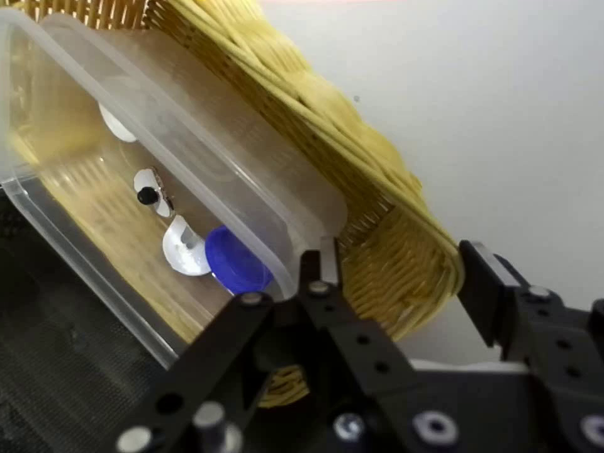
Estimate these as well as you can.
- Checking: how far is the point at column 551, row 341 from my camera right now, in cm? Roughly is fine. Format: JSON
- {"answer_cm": 10}
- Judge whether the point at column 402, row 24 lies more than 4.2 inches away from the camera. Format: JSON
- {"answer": true}
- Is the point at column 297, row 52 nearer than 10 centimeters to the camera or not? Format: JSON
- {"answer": false}
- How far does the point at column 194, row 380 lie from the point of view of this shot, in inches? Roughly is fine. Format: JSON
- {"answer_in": 4}
